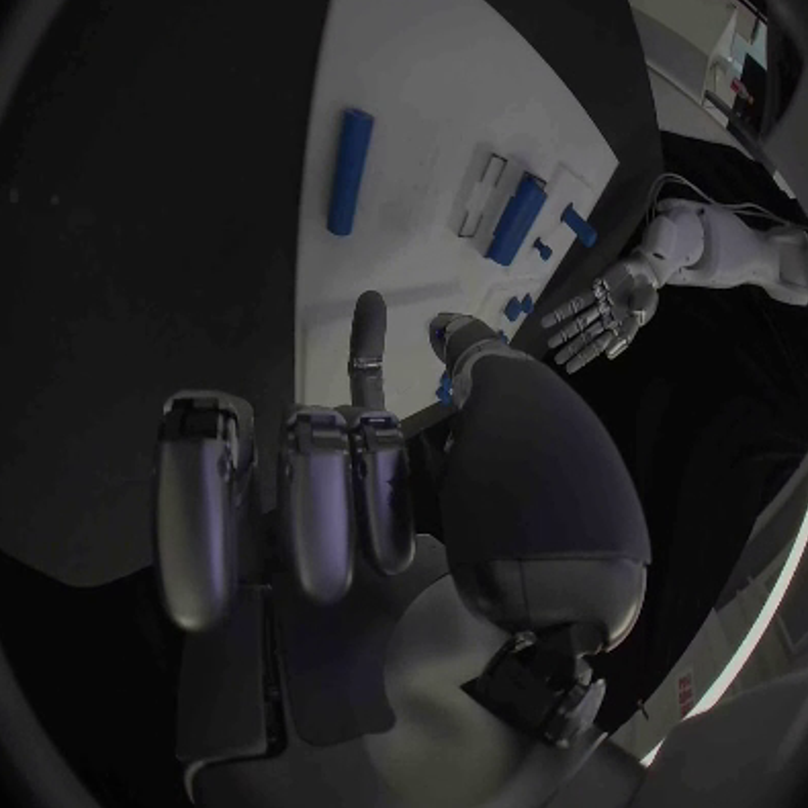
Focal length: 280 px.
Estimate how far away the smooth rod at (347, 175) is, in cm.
11.0
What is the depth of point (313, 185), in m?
0.12
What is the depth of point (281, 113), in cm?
8.9
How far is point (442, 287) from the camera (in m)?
0.24
